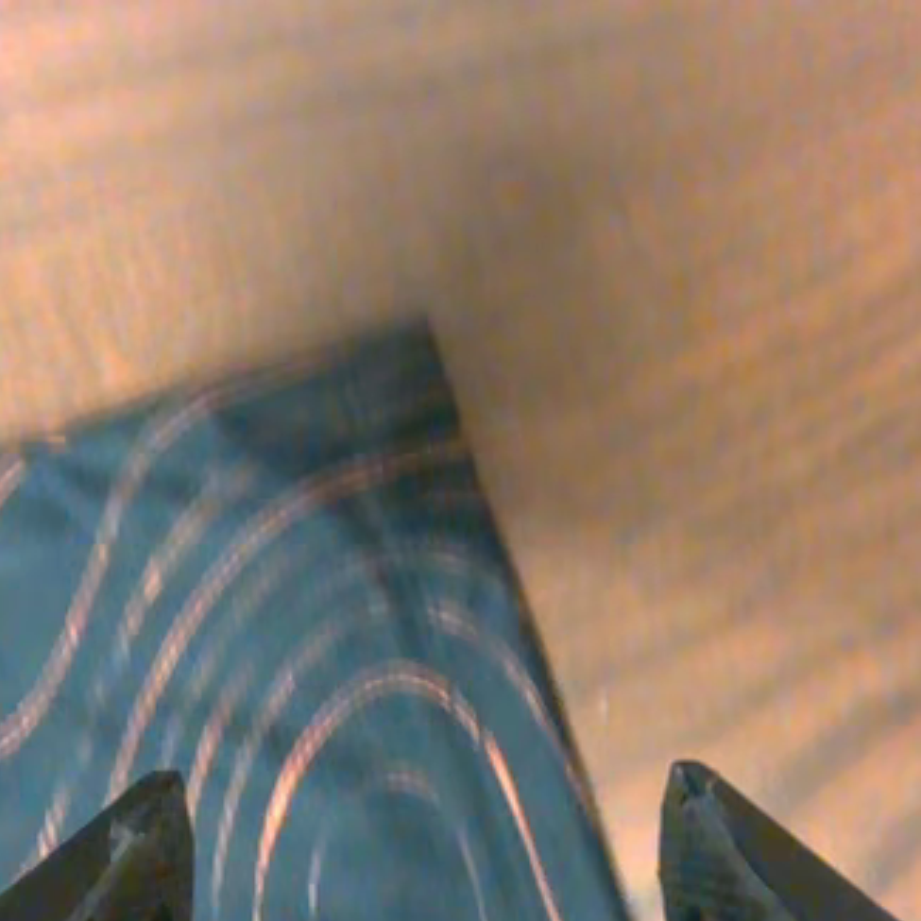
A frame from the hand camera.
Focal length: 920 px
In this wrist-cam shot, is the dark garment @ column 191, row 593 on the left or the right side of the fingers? left
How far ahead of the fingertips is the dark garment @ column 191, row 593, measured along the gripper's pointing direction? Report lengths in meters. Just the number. 0.090
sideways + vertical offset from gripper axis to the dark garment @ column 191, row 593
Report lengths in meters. left: 0.047 / down: 0.022
